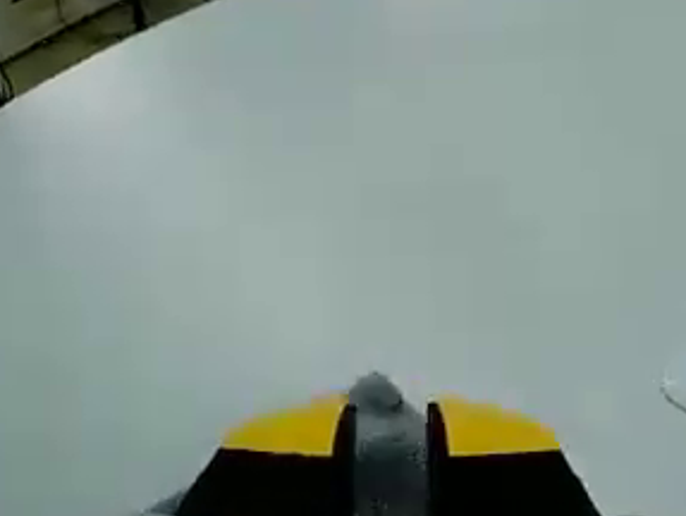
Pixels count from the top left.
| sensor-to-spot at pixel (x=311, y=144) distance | 27.4 cm |
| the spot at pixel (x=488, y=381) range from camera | 18.3 cm |
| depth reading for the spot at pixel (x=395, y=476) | 16.1 cm |
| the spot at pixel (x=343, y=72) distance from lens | 31.7 cm |
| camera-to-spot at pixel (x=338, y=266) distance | 22.2 cm |
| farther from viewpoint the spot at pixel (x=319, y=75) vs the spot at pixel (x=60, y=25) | The spot at pixel (x=60, y=25) |
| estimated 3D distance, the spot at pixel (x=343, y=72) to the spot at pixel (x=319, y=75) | 1.6 cm |
